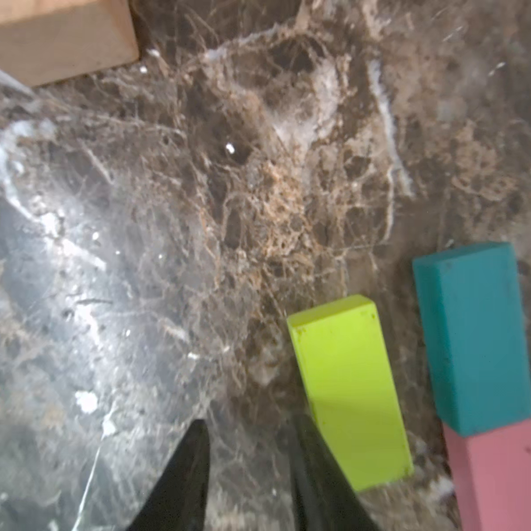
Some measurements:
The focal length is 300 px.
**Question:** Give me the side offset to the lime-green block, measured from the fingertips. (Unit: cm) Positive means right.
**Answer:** 3.3

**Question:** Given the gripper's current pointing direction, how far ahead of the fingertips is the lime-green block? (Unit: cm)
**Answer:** 1.2

